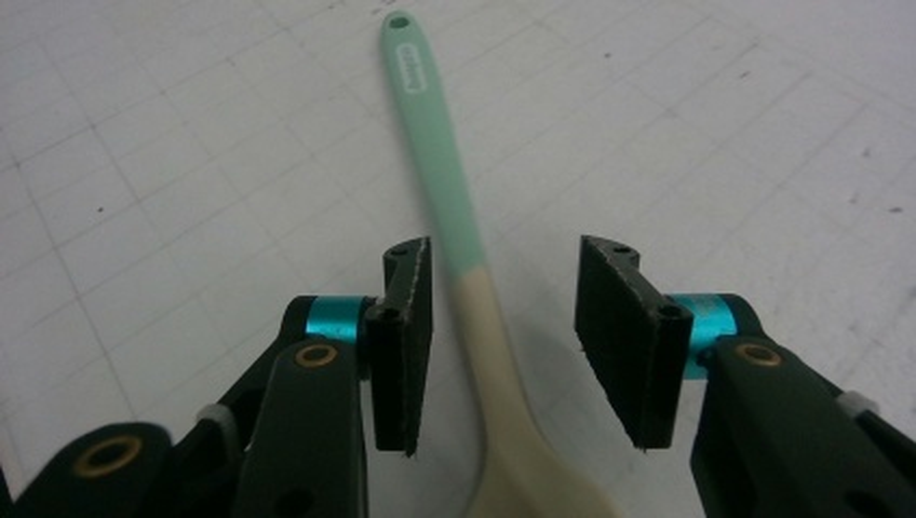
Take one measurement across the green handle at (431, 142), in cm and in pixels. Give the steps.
Real size ≈ 1.3 cm
Endpoints: (410, 149), (452, 136)
Size in the image = √((452 - 410)² + (149 - 136)²) = 44 px
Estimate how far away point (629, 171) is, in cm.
13.6
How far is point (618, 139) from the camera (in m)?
0.142
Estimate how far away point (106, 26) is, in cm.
17.6
